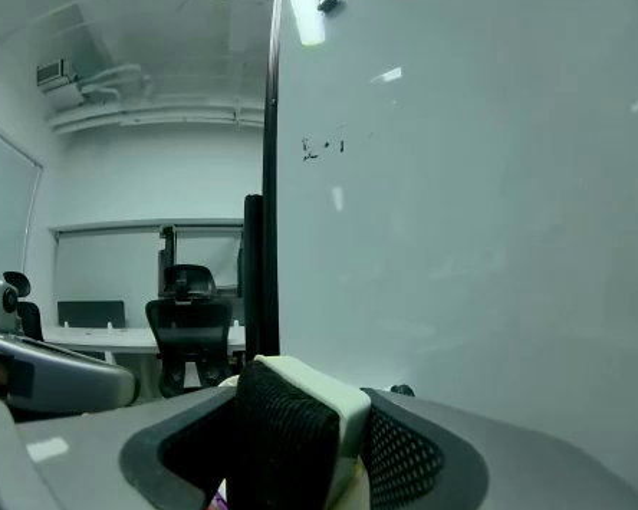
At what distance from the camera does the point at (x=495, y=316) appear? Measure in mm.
I'd say 86 millimeters.
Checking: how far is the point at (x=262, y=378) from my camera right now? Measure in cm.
Estimated at 8.2 centimeters.
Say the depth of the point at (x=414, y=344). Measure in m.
The camera is 0.110 meters from the point at (x=414, y=344).
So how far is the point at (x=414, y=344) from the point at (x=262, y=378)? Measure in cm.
Approximately 8.3 centimeters.
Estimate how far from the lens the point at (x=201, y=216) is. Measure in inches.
The camera is 74.1 inches from the point at (x=201, y=216).
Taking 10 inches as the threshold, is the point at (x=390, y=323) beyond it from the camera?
No
